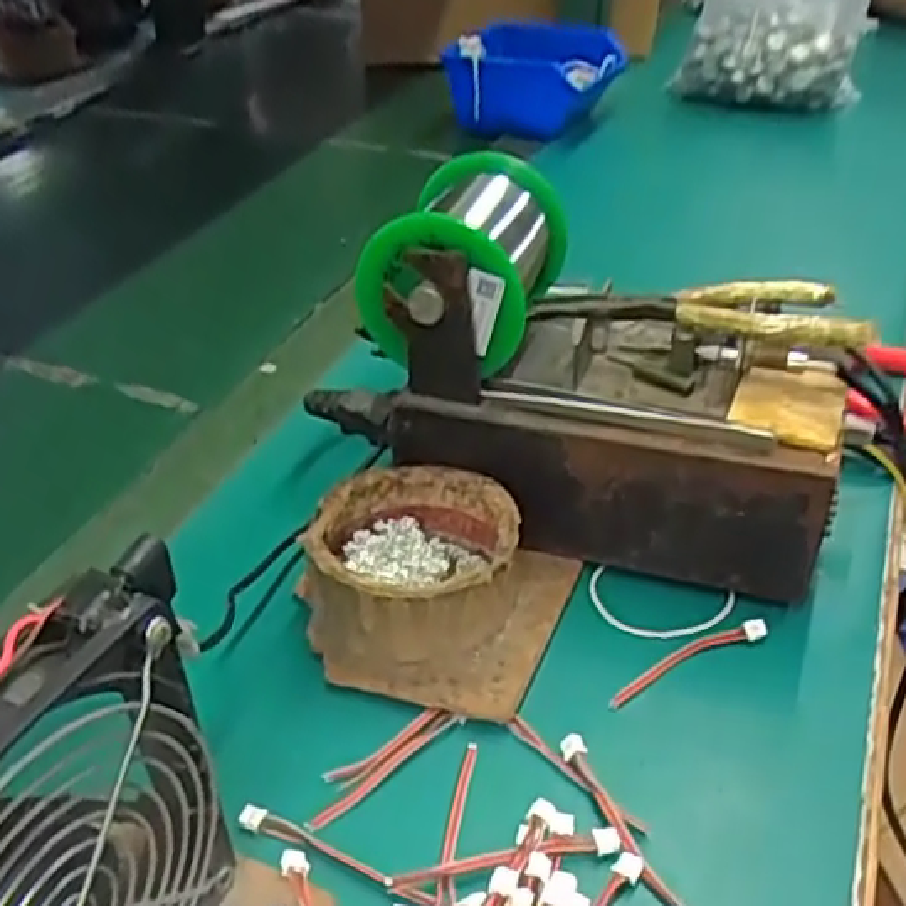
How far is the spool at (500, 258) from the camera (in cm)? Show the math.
Edges: (516, 157), (401, 366)
Physical size ~ 9.9 cm
Size in pixels = sqrt((516 - 401)**2 + (366 - 157)**2) = 239 px
Focal length ~ 1000 px
Depth = focal length * physical size / size in pixels = 1000 * 9.9 / 239 = 41.4 cm
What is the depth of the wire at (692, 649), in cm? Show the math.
Edges: (612, 698), (767, 625)
Physical size ~ 6.7 cm
Size in pixels = sqrt((767 - 612)**2 + (698 - 625)**2) = 171 px
Depth = focal length * physical size / size in pixels = 1000 * 6.7 / 171 = 39.2 cm
